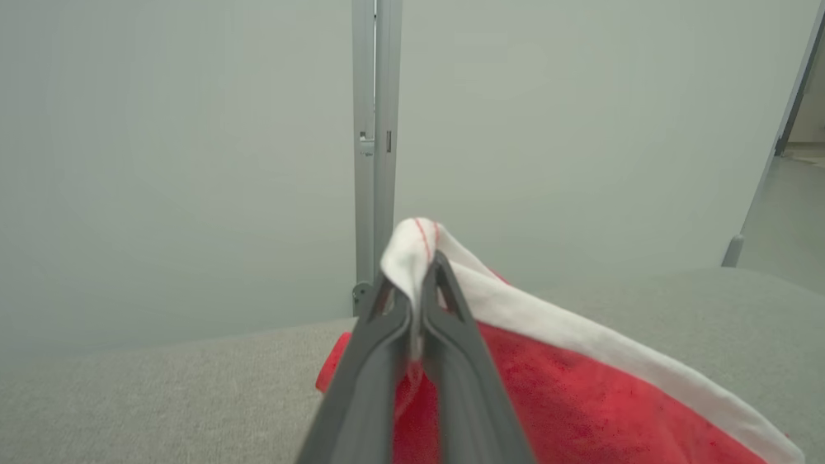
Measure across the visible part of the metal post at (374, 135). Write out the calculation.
Actual size ≈ 7.3 cm
Opposite edges: (354, 135), (399, 135)
Size in the image = 399 − 354 = 45 px
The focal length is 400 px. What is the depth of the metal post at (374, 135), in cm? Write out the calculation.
Distance = focal length × actual size ÷ size in the image = 400 × 7.3 ÷ 45 = 64.9 cm
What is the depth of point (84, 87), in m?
0.48
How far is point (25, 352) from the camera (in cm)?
56.8
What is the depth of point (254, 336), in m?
0.37
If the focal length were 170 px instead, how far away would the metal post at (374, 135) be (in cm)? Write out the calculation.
Distance = focal length × actual size ÷ size in the image = 170 × 7.3 ÷ 45 = 27.6 cm
